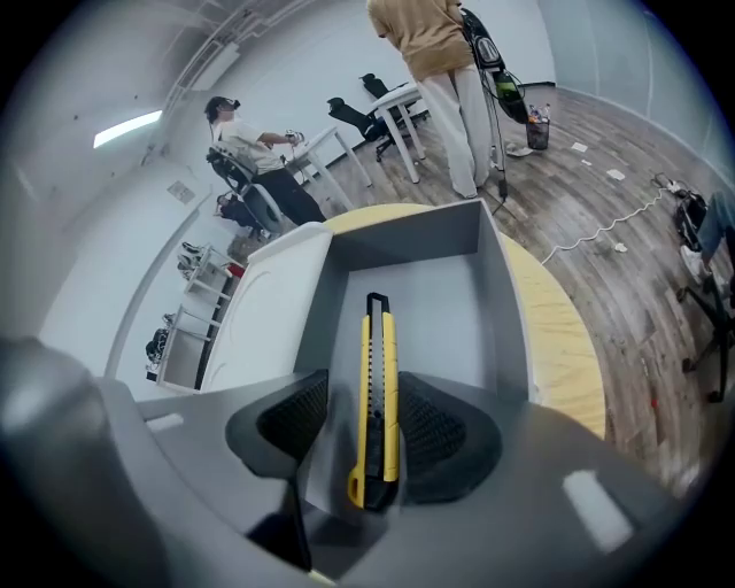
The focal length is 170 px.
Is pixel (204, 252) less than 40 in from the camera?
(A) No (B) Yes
A
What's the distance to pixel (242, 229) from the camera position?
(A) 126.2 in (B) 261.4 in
A
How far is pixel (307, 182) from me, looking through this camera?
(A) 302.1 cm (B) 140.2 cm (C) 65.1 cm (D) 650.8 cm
A
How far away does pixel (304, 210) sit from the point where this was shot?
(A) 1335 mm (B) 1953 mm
A
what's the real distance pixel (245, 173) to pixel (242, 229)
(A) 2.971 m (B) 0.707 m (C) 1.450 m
A
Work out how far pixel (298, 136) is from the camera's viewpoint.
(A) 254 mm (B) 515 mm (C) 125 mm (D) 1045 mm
D
